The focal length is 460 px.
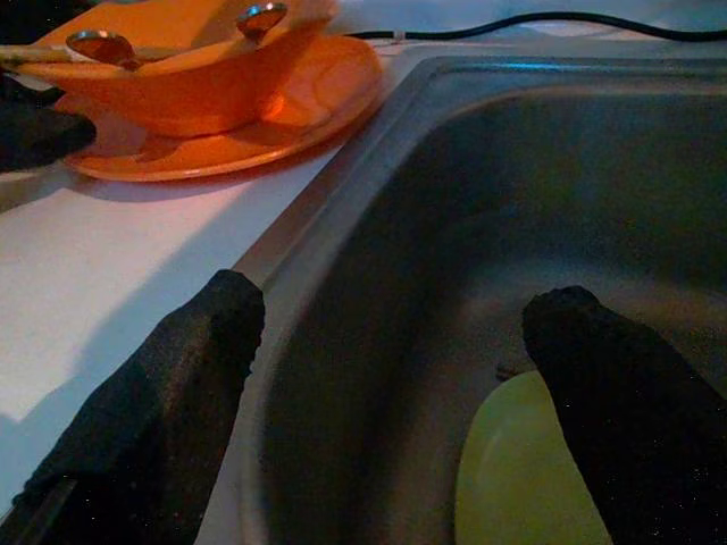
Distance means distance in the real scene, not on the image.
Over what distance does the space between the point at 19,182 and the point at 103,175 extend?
72mm

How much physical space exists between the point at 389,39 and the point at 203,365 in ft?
1.286

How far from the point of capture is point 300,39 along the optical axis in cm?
24.3

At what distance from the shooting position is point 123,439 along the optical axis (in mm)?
55

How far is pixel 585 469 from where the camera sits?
0.264ft

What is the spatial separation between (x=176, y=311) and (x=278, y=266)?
4.04 inches

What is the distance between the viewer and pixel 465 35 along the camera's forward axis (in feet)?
1.253

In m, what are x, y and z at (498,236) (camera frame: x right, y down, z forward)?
(0.104, -0.022, 0.350)

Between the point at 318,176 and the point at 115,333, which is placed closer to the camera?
the point at 115,333

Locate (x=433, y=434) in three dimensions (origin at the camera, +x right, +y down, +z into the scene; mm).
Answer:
(44, 108, 288)

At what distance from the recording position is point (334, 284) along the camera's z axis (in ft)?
0.618

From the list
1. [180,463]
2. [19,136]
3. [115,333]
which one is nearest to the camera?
[180,463]

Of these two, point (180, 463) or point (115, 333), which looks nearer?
point (180, 463)

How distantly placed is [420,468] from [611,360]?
0.226 m

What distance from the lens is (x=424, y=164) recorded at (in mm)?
268

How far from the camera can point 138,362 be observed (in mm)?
66

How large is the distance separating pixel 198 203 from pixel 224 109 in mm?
64

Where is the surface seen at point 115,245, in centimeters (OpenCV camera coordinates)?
(-11.2, -0.9, 20.3)

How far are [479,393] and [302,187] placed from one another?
0.188 metres

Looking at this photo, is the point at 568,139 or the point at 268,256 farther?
the point at 568,139

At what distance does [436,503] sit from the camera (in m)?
0.259

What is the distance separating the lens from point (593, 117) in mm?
299

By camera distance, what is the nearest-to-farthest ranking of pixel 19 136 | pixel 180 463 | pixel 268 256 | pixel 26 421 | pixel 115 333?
pixel 180 463, pixel 26 421, pixel 115 333, pixel 268 256, pixel 19 136
